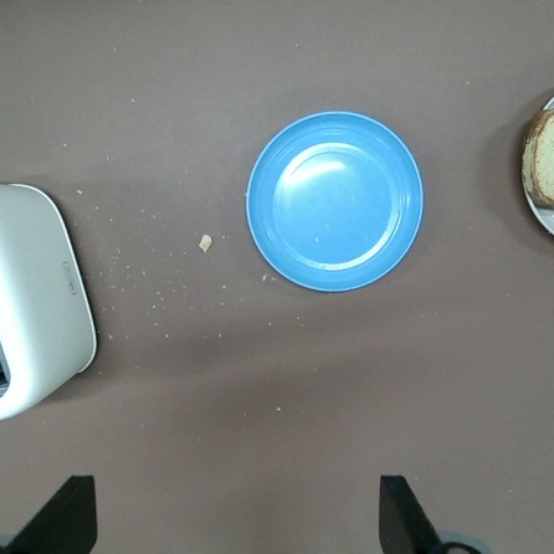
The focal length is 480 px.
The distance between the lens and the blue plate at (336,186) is 55 centimetres.
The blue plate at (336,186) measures 20 centimetres across.
